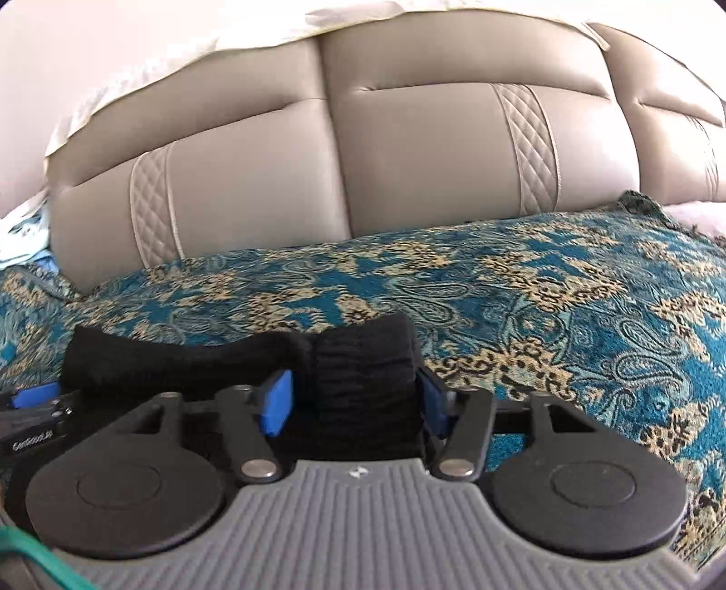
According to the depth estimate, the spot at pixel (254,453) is 6.2 cm from the camera.
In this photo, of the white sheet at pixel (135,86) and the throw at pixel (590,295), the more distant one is the white sheet.
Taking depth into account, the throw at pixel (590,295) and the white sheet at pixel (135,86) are 78.1 cm apart.
